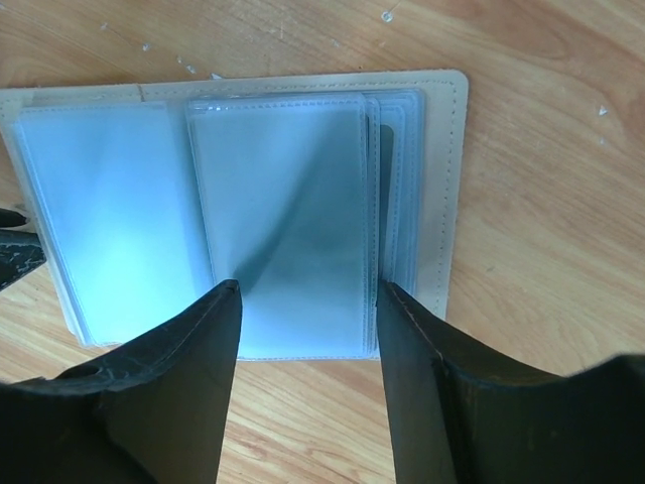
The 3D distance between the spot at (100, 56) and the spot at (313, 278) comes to 0.10 metres.
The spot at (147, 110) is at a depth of 0.13 metres.
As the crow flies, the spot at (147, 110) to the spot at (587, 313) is 0.17 metres.
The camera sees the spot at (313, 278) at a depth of 0.15 metres.
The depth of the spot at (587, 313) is 0.16 metres.
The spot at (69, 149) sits 0.14 metres from the camera.
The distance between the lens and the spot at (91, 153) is 0.14 metres.
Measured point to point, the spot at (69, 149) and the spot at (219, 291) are 0.07 metres apart.
